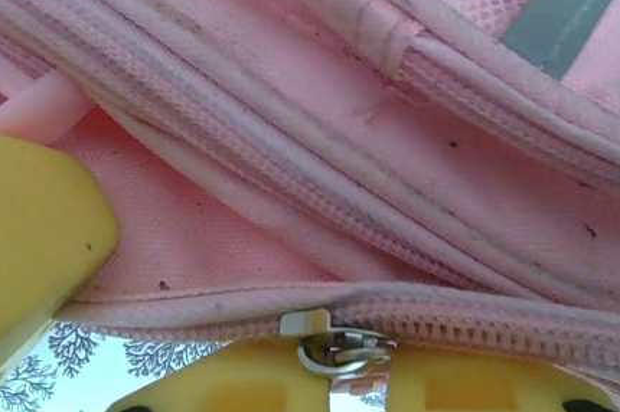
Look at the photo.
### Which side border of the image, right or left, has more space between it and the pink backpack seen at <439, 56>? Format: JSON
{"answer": "left"}

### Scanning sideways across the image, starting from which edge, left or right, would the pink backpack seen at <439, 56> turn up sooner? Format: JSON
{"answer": "right"}

